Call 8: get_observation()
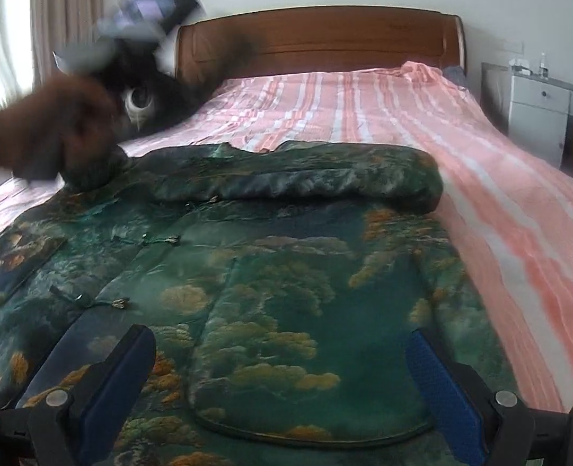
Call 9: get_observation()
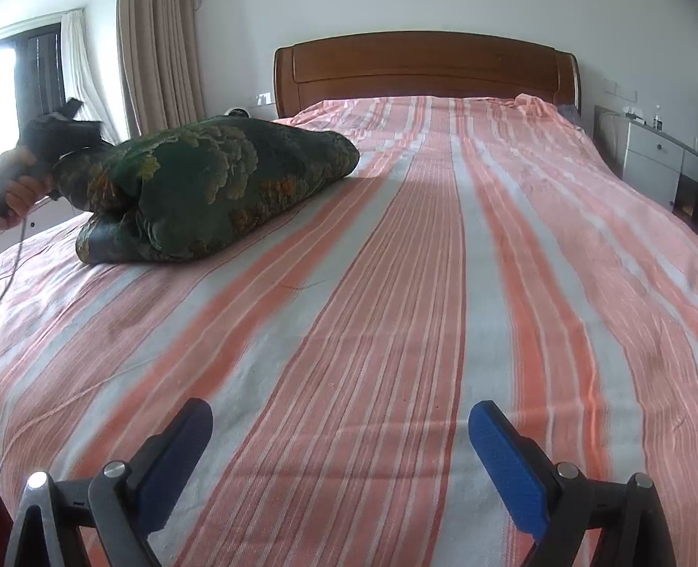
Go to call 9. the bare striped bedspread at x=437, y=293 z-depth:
20.2cm
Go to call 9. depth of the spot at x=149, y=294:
22.3cm
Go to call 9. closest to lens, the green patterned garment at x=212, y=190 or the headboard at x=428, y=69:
The green patterned garment
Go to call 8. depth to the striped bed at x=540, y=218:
32.9cm
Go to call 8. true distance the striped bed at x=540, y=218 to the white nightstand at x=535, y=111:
140.4cm
